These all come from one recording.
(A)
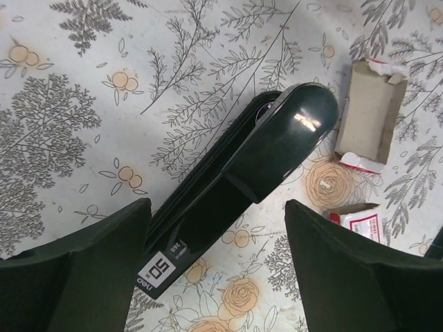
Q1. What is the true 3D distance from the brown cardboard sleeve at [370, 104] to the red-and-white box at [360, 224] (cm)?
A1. 9.2 centimetres

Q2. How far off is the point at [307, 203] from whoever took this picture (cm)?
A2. 20.1 centimetres

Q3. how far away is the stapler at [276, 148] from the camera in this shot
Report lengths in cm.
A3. 12.4 centimetres

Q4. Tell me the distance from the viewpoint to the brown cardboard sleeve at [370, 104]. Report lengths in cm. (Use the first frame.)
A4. 20.5 centimetres

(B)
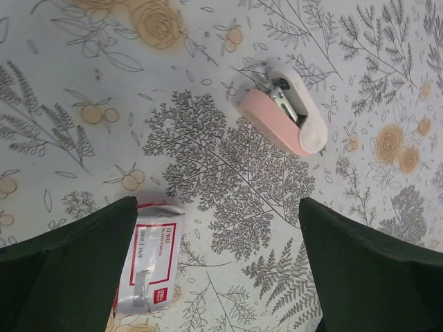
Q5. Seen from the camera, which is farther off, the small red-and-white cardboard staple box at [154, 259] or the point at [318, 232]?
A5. The small red-and-white cardboard staple box at [154, 259]

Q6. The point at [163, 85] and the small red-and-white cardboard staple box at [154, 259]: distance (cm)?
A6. 11.3 centimetres

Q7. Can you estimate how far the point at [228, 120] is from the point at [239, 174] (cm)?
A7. 4.1 centimetres

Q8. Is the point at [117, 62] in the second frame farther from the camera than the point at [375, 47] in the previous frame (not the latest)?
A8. Nope

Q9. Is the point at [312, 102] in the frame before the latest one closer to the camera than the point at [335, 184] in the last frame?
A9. Yep

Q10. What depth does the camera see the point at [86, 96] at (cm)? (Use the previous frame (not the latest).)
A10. 17.0 centimetres

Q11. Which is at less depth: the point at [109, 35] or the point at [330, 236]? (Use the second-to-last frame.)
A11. The point at [330, 236]

